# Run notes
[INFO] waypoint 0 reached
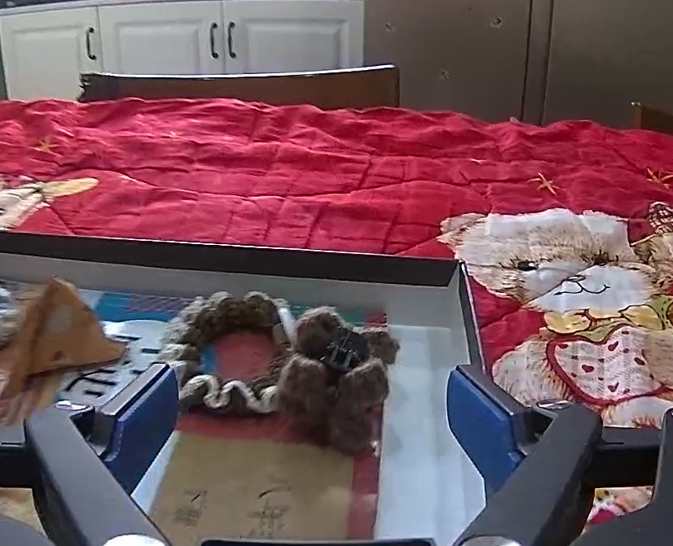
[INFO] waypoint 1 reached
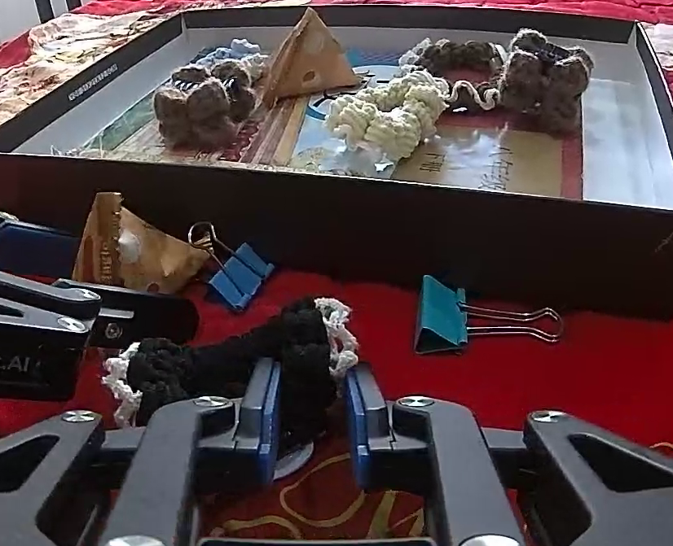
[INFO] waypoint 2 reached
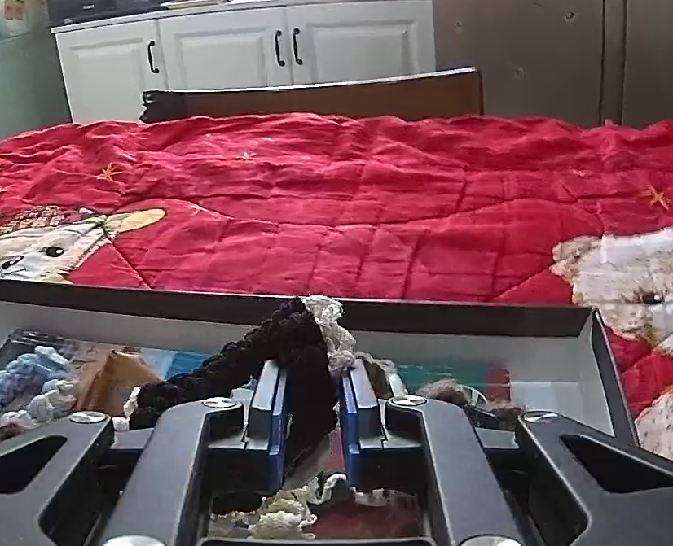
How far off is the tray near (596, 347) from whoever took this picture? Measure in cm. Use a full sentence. In this image, the depth of the tray near (596, 347) is roughly 23.4 cm.
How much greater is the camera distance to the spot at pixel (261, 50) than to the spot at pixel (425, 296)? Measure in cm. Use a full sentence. The spot at pixel (261, 50) is more remote from the camera than the spot at pixel (425, 296) by 142.8 cm.
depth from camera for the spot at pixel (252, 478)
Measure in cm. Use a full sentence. The scene depth at the spot at pixel (252, 478) is 9.0 cm.
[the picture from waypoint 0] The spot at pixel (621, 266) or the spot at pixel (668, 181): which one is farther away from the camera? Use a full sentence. As for the spot at pixel (621, 266) and the spot at pixel (668, 181), the farther away is the spot at pixel (668, 181).
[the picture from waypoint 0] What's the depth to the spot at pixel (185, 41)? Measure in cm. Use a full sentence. The depth of the spot at pixel (185, 41) is 176.6 cm.
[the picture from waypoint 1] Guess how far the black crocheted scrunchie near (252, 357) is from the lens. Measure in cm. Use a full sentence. The depth of the black crocheted scrunchie near (252, 357) is 14.2 cm.
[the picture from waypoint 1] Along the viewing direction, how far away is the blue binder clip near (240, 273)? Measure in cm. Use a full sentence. The blue binder clip near (240, 273) sits 21.8 cm from the camera.
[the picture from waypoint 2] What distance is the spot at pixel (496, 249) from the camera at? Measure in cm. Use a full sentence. The spot at pixel (496, 249) lies at roughly 36.7 cm from the camera.
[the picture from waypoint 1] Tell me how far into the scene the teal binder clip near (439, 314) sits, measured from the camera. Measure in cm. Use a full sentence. The teal binder clip near (439, 314) has a depth from the camera of 19.3 cm.
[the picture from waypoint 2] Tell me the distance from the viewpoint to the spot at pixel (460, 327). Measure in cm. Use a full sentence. Seen from the camera, the spot at pixel (460, 327) lies at a depth of 25.9 cm.
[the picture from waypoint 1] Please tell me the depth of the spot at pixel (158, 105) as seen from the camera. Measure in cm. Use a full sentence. Judging by eye, the spot at pixel (158, 105) is 28.8 cm from the camera.
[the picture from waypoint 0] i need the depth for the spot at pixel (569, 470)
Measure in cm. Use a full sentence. Relative to the camera, the spot at pixel (569, 470) sits at a depth of 7.5 cm.
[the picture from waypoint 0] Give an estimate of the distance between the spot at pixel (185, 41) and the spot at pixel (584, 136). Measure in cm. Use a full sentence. Measured point to point, the spot at pixel (185, 41) and the spot at pixel (584, 136) are 150.9 cm apart.
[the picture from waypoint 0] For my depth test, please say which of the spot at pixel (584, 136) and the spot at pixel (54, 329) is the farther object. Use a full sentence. Of the two, the spot at pixel (584, 136) and the spot at pixel (54, 329), the farther is the spot at pixel (584, 136).
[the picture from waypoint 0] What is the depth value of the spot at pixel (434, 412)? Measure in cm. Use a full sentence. From where the picture was taken, the spot at pixel (434, 412) is about 25.3 cm away.
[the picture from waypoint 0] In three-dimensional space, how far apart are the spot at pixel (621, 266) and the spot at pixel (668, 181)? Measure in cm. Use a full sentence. Measured in 3D, the distance from the spot at pixel (621, 266) to the spot at pixel (668, 181) is 17.4 cm.
